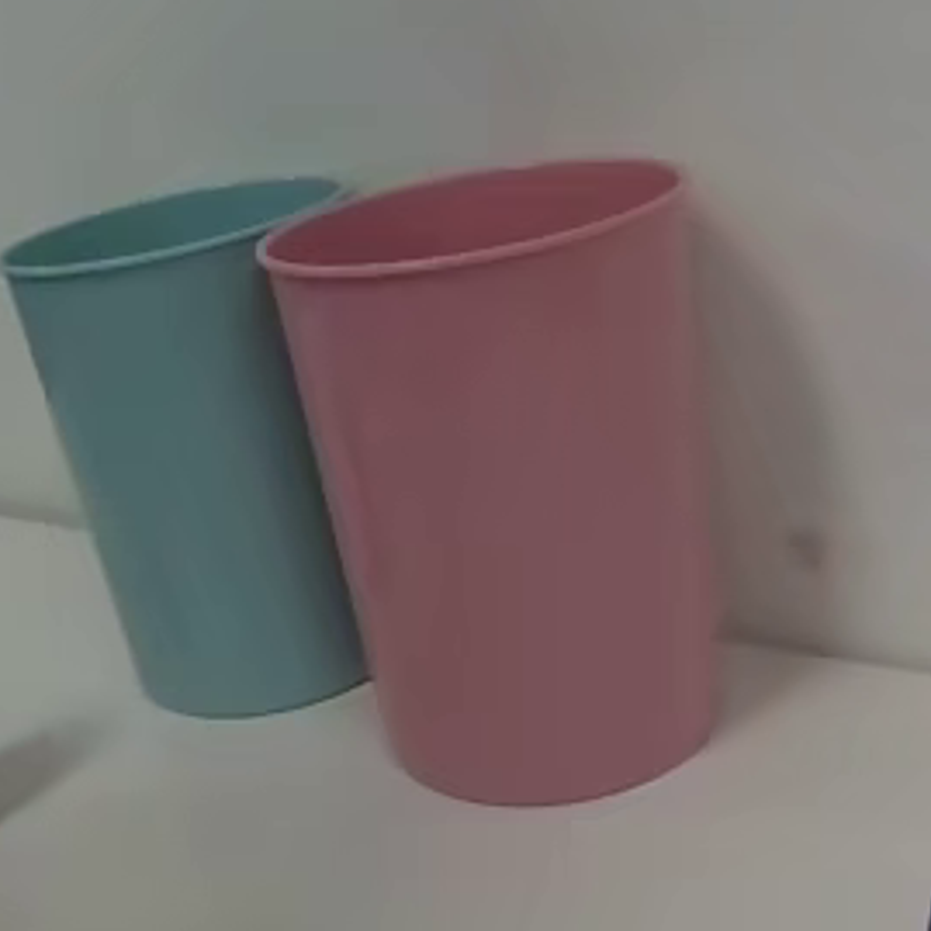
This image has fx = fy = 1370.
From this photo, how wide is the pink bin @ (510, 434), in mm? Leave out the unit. 139
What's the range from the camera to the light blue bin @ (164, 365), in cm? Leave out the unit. 56.0
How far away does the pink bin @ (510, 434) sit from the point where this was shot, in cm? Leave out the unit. 46.6
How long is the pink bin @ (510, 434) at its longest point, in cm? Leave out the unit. 26.8
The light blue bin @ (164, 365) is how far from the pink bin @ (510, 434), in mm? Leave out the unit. 169
